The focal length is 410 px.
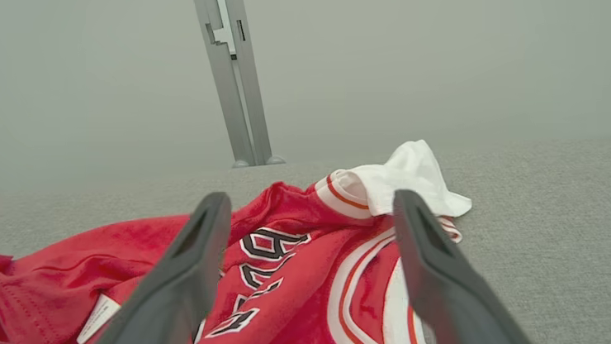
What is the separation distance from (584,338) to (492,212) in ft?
0.414

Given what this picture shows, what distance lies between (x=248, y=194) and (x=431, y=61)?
44.1 centimetres

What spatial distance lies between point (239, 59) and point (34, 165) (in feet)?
1.660

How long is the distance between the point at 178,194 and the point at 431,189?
0.261 m

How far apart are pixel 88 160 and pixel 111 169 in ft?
0.157

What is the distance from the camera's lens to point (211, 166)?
81.2 cm

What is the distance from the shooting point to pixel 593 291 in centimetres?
25.3

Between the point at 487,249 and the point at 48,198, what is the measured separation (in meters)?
0.474

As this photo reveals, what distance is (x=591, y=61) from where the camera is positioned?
0.671 metres

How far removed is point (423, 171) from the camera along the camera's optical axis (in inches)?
12.96

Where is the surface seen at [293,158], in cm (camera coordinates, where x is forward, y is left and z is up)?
(79.6, 2.2, 2.6)

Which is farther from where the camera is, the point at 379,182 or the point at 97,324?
the point at 379,182

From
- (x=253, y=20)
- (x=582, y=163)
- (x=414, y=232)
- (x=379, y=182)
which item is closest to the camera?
(x=414, y=232)

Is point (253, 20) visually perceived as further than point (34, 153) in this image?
No

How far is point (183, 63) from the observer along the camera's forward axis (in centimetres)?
72.3

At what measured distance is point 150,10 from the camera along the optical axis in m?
0.685

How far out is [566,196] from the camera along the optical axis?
346 millimetres

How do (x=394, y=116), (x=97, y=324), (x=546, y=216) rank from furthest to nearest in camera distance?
1. (x=394, y=116)
2. (x=546, y=216)
3. (x=97, y=324)

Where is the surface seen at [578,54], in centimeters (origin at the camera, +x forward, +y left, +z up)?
(66.8, -44.7, 19.1)

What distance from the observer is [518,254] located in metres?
0.288

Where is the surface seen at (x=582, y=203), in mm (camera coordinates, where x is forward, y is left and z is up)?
(335, -226, -25)

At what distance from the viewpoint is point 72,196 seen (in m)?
0.475

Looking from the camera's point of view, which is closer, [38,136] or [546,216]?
[546,216]
